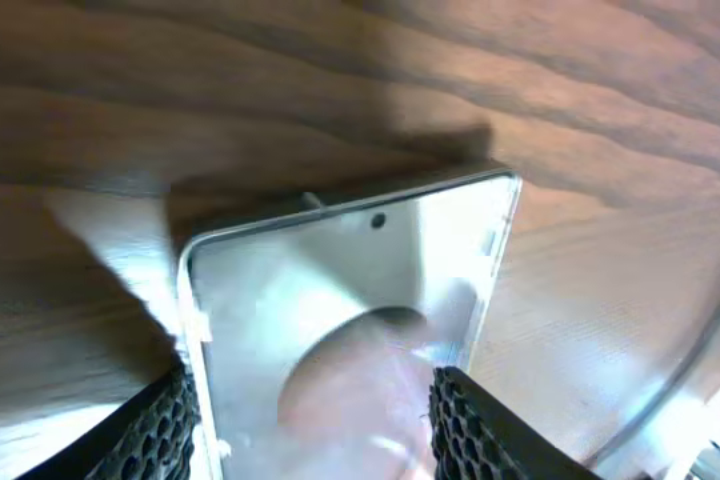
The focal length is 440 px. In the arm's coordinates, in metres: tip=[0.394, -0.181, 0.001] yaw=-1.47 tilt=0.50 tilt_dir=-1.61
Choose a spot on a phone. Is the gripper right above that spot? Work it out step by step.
Phone: at (335, 287)
Going straight down, the gripper lands at: (291, 384)
Error right in the image ≈ 0.010 m
Error up in the image ≈ 0.025 m
Image right, in the arm's axes = (cos(yaw), sin(yaw)) = (cos(-1.47), sin(-1.47)) = (0.101, -0.995)
Image up, in the arm's axes = (-sin(yaw), cos(yaw)) = (0.995, 0.101)
Move = error right × image right + error up × image up = 0.010 × (0.101, -0.995) + 0.025 × (0.995, 0.101) = (0.026, -0.007) m
New position = tip + move = (0.394, -0.181) + (0.026, -0.007) = (0.420, -0.188) m
Length of the move = √(0.026² + (-0.007)²) = 0.027 m
Lined up (within 0.02 m)? 0.027 ≥ 0.02, so no
